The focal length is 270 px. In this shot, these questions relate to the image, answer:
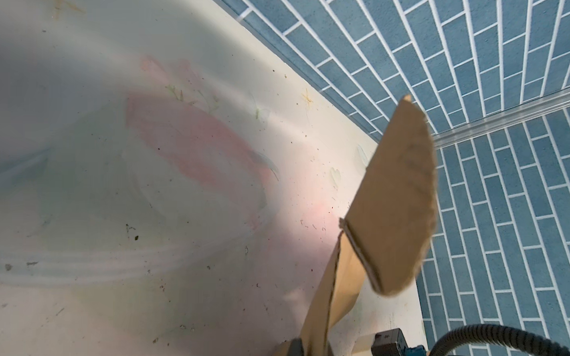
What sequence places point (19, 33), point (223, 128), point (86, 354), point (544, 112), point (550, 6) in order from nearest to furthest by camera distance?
point (86, 354), point (19, 33), point (223, 128), point (550, 6), point (544, 112)

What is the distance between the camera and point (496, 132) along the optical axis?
71.2 cm

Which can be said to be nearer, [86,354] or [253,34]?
[86,354]

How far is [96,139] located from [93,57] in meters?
0.063

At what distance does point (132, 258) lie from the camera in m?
0.205

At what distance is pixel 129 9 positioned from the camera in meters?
0.262

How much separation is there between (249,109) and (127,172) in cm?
16.9

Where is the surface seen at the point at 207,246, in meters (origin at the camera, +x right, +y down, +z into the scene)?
(-0.071, 0.060, 0.254)

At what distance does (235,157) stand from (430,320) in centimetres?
74.7

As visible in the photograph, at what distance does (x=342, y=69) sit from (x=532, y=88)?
0.487m

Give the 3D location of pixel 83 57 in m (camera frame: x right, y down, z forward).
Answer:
(-0.149, -0.084, 0.221)

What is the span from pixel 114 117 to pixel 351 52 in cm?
39.7

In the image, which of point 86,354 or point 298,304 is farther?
point 298,304

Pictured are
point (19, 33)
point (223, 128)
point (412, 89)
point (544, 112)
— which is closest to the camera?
point (19, 33)

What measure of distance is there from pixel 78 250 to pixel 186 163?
103mm

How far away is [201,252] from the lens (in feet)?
0.812

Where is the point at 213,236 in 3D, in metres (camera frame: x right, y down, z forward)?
(-0.067, 0.054, 0.262)

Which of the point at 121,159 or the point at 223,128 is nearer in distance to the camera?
the point at 121,159

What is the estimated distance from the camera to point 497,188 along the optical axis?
0.682m

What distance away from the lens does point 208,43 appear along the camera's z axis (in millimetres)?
326

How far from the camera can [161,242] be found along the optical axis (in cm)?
22.4

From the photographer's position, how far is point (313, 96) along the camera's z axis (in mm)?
497

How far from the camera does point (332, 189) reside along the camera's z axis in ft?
1.519
